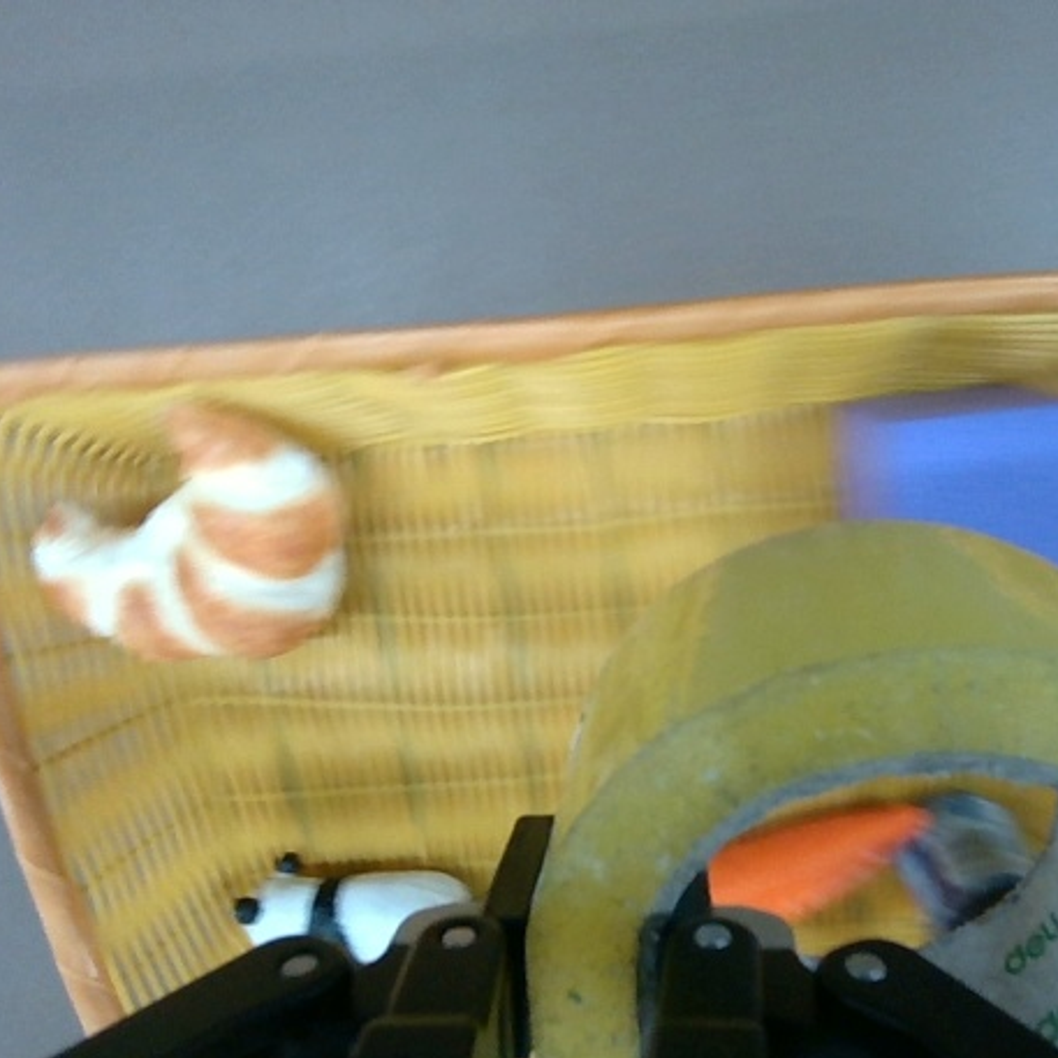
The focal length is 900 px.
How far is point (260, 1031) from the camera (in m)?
0.10
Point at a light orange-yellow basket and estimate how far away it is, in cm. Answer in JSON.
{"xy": [540, 473], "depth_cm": 33.0}
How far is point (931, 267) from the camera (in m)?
0.32
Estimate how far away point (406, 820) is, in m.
0.36
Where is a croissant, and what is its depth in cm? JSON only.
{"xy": [230, 568], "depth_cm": 28.7}
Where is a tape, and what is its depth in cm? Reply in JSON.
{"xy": [929, 658], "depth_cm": 10.8}
